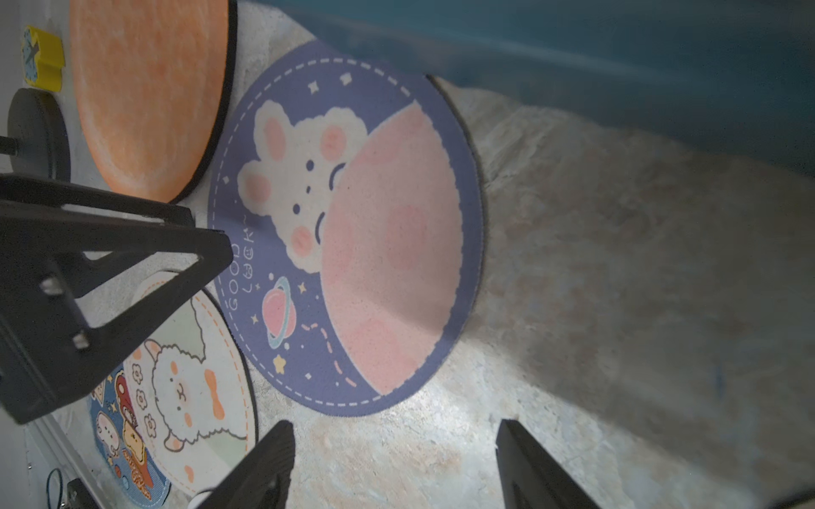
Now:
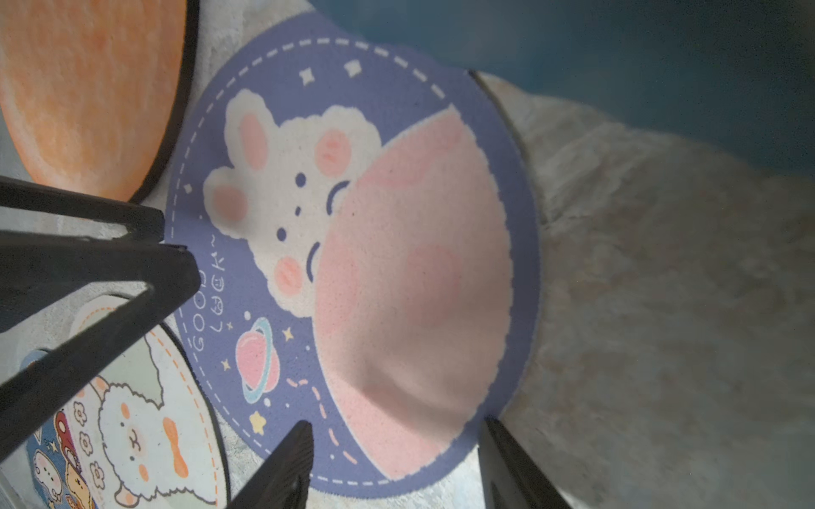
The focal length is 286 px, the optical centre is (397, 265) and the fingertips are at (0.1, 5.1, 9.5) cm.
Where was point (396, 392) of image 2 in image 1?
[384, 322]
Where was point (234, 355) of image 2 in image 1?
[261, 310]
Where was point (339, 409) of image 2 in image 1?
[342, 344]
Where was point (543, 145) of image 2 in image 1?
[483, 125]
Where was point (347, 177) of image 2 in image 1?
[344, 160]
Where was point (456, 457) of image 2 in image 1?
[429, 370]
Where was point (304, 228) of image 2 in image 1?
[313, 202]
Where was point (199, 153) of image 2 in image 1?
[235, 151]
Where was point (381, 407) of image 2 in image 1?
[374, 336]
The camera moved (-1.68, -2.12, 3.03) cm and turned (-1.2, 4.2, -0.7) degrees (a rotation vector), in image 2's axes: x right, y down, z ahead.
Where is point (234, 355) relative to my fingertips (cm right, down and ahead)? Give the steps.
Same point in image 1: (261, 310)
Lens distortion: small
With the camera's turn undone = (261, 310) rotated by (1.2, -4.2, 0.7) degrees = (234, 304)
Disparity in y = 304 - 355 = -51 px
Pixels from centre = 304 - 265 = 39 px
Depth = (focal length · move down - pixels from centre · move ahead) / disparity = (286 · (-2.12) - 39 · 3.03) / (-51) = (-606.32 - 118.17) / (-51) = -724.49 / (-51) = 14.2 cm
Right of the camera ≈ -8.1 cm
Down from the camera ≈ 4.2 cm
From the fingertips = (right, down, depth) - fingertips = (-8.1, 4.2, 14.2) - (0.1, 5.1, 9.5) = (-8.2, -0.9, 4.7) cm
Between the fingers? no
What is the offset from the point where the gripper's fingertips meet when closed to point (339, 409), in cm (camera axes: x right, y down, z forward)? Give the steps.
Same point in image 1: (342, 344)
Lens distortion: small
With the camera's turn undone = (342, 344) rotated by (1.2, -4.2, 0.7) degrees = (319, 338)
Disparity in y = 338 - 409 = -71 px
Pixels from centre = 338 - 265 = 73 px
Depth = (focal length · move down - pixels from centre · move ahead) / disparity = (286 · (-2.12) - 73 · 3.03) / (-71) = (-606.32 - 221.19) / (-71) = -827.51 / (-71) = 11.7 cm
Right of the camera ≈ -2.3 cm
Down from the camera ≈ 5.5 cm
From the fingertips = (right, down, depth) - fingertips = (-2.3, 5.5, 11.7) - (0.1, 5.1, 9.5) = (-2.4, 0.4, 2.2) cm
Between the fingers? no
